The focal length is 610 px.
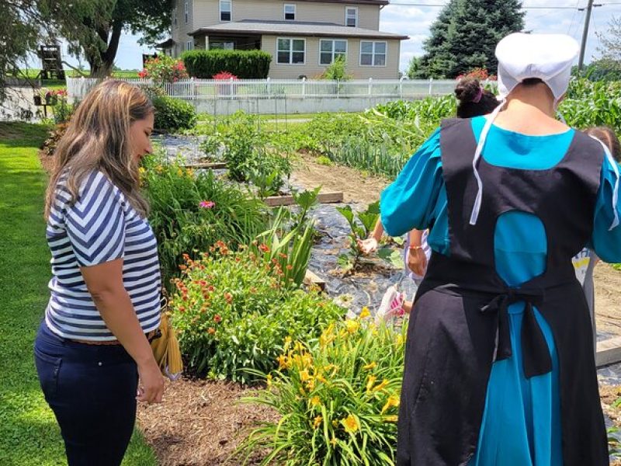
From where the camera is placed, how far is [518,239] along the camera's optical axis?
5.49 ft

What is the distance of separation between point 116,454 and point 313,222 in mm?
2988

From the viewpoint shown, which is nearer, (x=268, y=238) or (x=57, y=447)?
(x=57, y=447)

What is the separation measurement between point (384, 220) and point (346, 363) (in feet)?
4.17

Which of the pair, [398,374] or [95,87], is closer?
[95,87]

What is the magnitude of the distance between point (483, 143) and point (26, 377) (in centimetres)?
337

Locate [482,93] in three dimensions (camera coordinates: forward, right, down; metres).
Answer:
(2.90, 0.82, -0.67)

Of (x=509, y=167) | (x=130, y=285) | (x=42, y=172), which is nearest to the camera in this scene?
(x=509, y=167)

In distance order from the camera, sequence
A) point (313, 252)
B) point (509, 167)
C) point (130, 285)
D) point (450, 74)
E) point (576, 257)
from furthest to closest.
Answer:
1. point (450, 74)
2. point (313, 252)
3. point (576, 257)
4. point (130, 285)
5. point (509, 167)

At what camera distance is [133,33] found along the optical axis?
44656 millimetres

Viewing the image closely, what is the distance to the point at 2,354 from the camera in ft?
13.6

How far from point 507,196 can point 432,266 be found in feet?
1.07

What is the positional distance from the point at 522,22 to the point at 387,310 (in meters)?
39.3

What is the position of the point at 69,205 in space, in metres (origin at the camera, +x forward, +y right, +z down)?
(1.83, -0.73, -0.08)

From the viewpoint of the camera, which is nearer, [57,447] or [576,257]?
[576,257]

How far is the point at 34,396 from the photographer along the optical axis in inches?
143

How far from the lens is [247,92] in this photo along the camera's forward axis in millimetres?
24672

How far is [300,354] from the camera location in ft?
10.5

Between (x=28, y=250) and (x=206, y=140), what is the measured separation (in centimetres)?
498

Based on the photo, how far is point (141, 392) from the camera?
6.83ft

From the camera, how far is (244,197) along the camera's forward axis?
575 cm

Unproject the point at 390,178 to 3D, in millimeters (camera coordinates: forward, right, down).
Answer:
(9961, 1308, -900)

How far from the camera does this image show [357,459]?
2.58m
